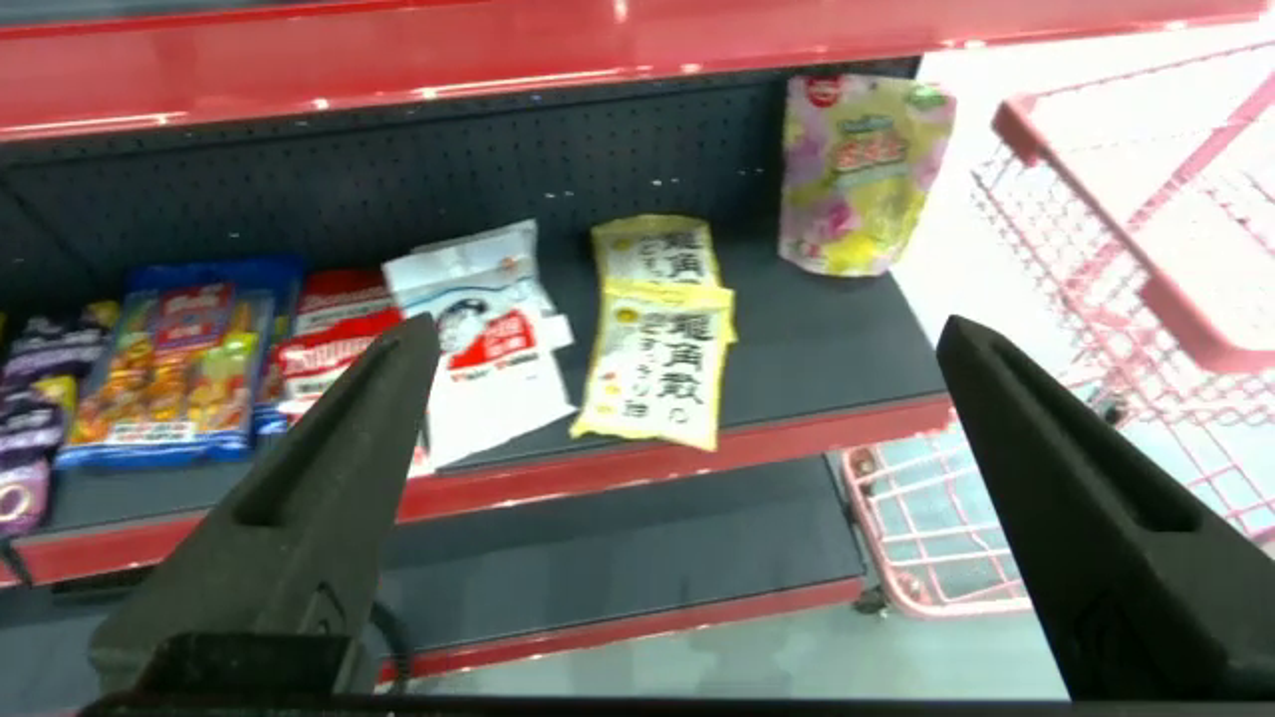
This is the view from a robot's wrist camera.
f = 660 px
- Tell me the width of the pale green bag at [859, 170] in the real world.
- Around 15.3 cm.
